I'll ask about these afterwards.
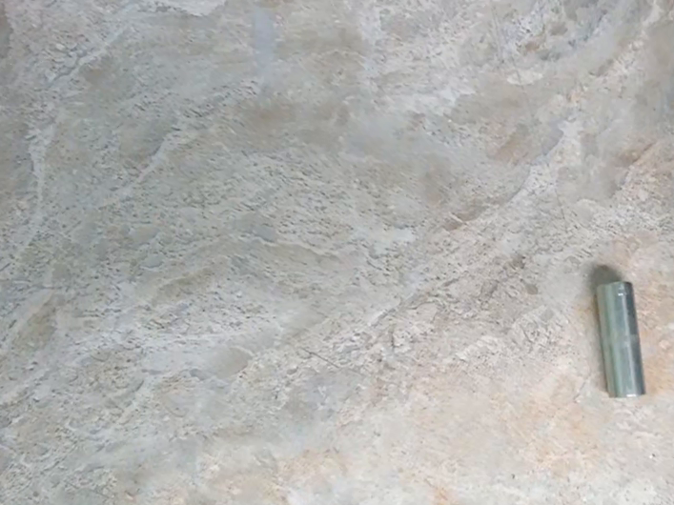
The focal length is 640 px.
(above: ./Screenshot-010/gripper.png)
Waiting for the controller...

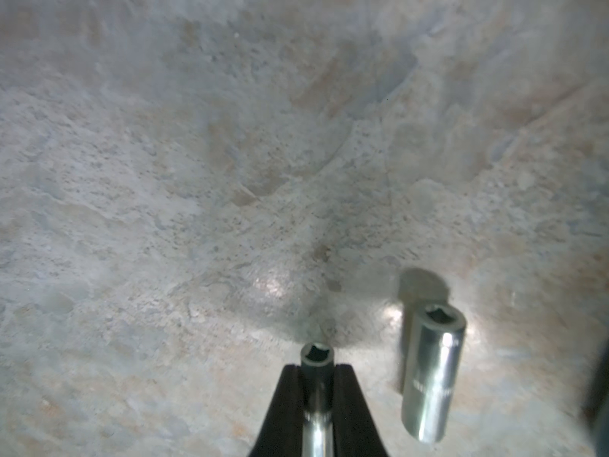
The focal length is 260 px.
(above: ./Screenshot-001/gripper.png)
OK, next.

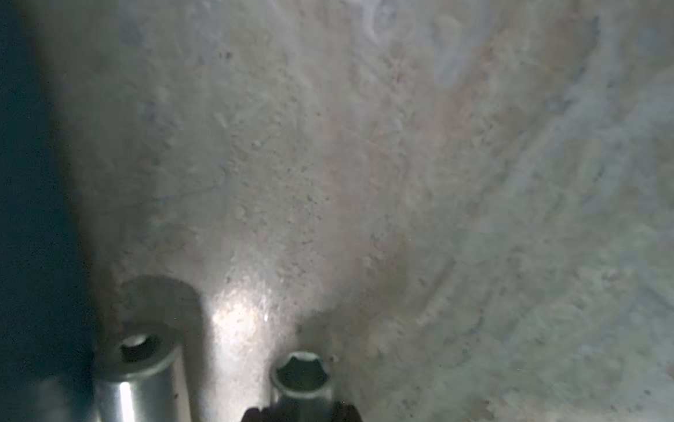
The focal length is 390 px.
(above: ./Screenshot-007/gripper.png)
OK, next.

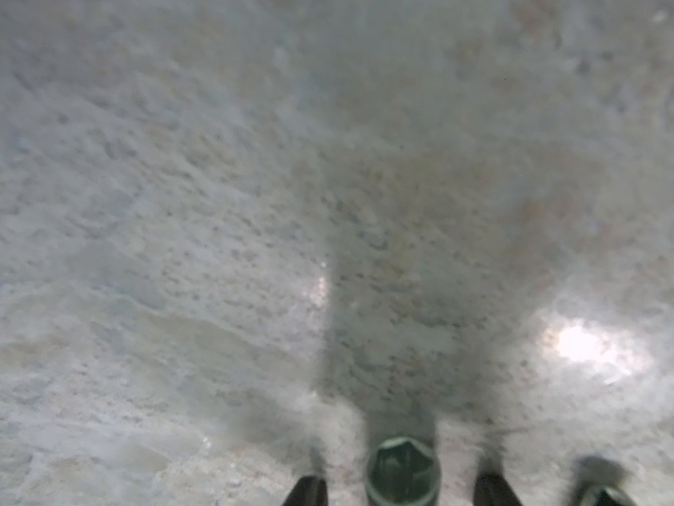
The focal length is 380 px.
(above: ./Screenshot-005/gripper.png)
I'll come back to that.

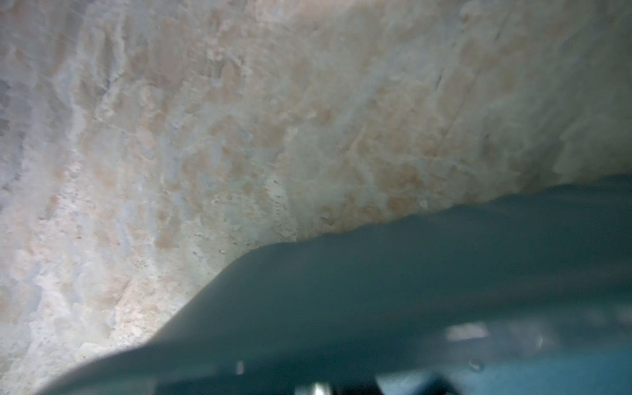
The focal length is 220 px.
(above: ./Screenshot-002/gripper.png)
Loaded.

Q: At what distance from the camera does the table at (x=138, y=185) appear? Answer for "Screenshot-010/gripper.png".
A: About 12.6 inches.
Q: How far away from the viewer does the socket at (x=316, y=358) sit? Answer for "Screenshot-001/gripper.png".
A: 3.4 inches from the camera.
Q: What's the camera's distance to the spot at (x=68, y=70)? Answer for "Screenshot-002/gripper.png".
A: About 3.3 inches.
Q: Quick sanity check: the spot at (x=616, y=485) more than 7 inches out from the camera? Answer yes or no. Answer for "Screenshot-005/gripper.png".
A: no
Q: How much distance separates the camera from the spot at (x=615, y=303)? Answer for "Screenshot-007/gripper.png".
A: It's 3.5 inches away.
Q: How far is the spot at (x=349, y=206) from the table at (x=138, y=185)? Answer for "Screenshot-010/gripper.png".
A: roughly 3.5 inches
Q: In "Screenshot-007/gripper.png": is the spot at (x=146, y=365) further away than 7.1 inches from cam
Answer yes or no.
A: no
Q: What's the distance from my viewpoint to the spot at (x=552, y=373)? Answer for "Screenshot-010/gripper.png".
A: I'd say 10.7 inches.
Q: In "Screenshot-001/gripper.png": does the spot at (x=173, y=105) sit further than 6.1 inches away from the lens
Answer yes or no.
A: no
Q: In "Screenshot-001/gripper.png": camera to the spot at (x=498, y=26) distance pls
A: The depth is 2.6 inches.
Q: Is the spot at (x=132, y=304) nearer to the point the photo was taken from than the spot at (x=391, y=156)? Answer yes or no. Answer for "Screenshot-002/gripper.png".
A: no
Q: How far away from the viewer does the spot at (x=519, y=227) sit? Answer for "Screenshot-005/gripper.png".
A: The depth is 2.3 inches.
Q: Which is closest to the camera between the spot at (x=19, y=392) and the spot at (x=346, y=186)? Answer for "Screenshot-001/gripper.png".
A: Closer: the spot at (x=346, y=186)
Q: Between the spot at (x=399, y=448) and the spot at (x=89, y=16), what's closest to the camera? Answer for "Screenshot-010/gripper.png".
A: Pretty sure it's the spot at (x=399, y=448).
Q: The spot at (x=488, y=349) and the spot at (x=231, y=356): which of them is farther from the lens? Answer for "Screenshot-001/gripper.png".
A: The spot at (x=231, y=356), by depth.
